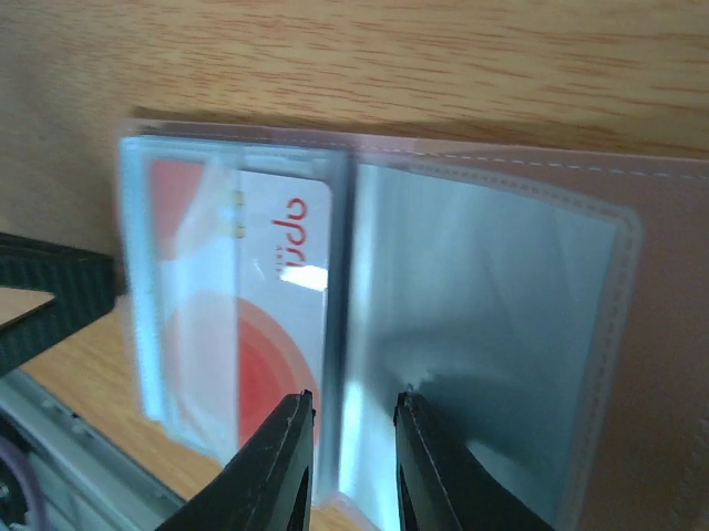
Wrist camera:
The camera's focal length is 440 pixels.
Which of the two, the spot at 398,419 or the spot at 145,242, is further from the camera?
spot at 145,242
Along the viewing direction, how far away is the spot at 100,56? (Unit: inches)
5.4
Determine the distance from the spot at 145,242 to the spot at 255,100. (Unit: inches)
1.9
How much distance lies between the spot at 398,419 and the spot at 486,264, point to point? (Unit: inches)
1.4
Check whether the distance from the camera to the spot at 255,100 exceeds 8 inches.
no
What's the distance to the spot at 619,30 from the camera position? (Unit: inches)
2.8
